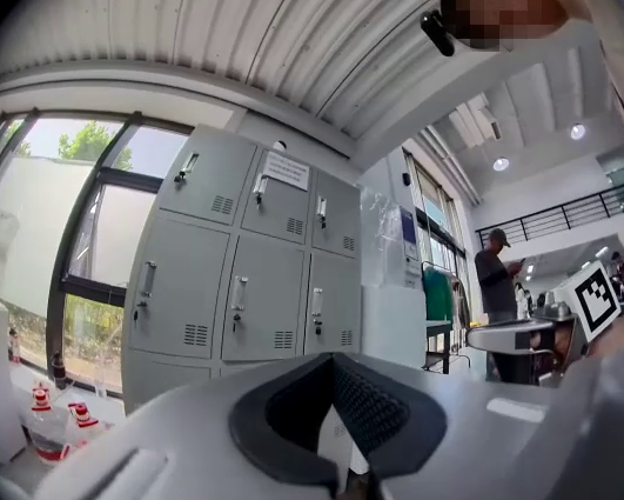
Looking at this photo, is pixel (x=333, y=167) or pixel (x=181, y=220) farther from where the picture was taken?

That's pixel (x=333, y=167).

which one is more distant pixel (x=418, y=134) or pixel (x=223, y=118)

Pixel (x=418, y=134).

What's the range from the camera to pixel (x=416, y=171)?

It's roughly 3.83 meters from the lens.

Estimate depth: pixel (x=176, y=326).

Roughly 0.45 meters from the viewpoint.

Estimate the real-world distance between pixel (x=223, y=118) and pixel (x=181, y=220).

Around 1.35 meters, point to point.

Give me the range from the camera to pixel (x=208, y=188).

0.61 meters.

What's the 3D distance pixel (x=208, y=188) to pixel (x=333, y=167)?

1.36 meters or so.

